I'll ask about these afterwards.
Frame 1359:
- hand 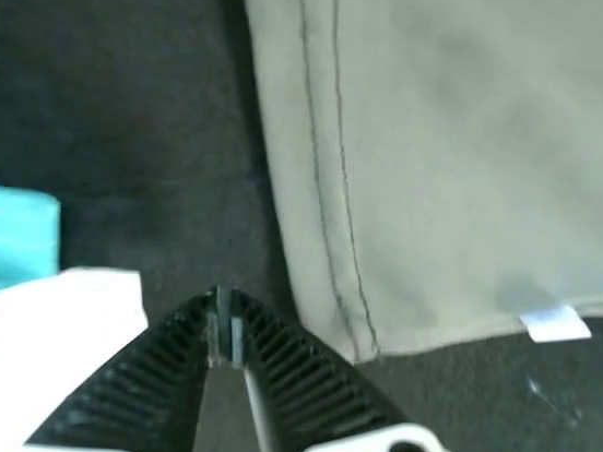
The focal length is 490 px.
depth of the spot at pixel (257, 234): 18.5cm
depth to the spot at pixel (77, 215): 17.6cm
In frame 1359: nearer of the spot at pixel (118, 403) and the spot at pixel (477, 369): The spot at pixel (118, 403)
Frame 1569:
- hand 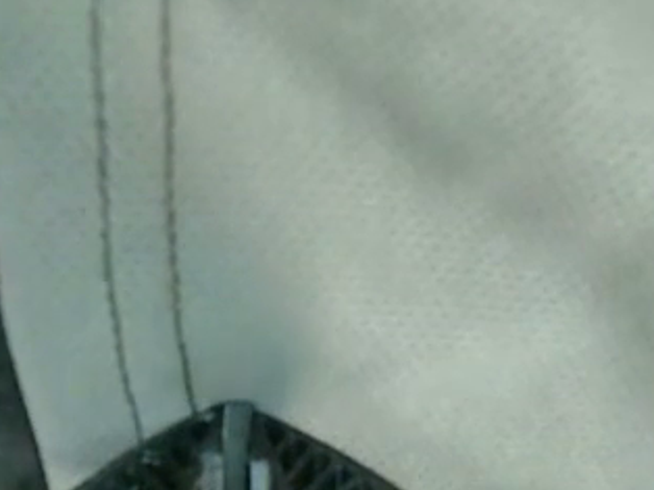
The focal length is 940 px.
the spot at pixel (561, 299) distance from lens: 15.2cm
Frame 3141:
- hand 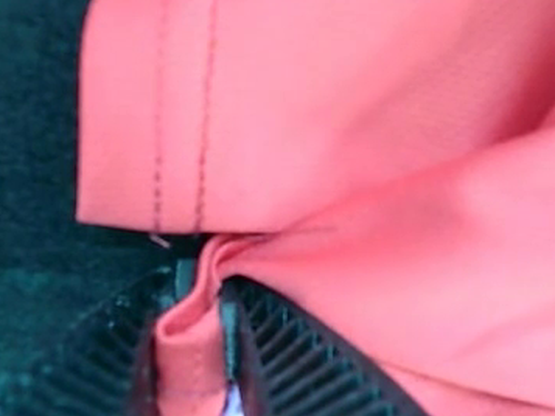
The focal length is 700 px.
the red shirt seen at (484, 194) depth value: 12.8cm
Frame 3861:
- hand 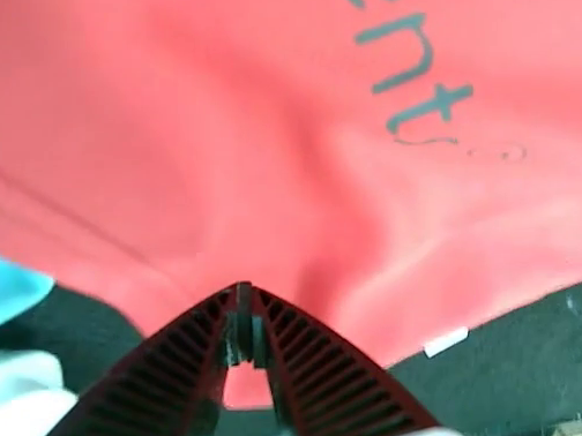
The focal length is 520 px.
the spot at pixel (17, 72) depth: 12.0cm
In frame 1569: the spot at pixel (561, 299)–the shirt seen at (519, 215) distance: 1.7cm
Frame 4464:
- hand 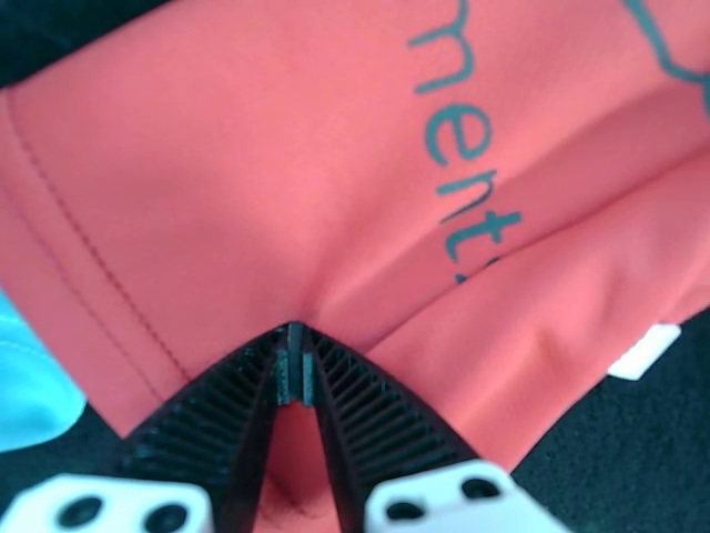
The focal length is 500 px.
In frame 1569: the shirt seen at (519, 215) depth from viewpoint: 14.6cm
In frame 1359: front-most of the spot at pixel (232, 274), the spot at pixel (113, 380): The spot at pixel (113, 380)
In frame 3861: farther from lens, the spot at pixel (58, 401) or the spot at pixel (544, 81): The spot at pixel (58, 401)
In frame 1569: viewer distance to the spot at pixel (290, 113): 13.7cm
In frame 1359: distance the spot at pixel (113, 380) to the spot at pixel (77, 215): 9.9cm
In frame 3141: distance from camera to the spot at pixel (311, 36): 13.5cm
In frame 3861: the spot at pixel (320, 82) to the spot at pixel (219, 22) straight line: 2.9cm
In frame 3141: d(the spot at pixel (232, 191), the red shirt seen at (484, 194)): 4.8cm
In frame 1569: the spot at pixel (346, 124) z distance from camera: 13.9cm
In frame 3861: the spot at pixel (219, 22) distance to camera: 12.1cm
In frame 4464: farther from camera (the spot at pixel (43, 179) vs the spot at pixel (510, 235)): The spot at pixel (510, 235)
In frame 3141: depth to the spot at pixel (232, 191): 13.8cm
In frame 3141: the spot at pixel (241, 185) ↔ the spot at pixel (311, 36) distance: 3.2cm
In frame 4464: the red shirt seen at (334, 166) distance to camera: 12.3cm
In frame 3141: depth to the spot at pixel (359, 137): 13.7cm
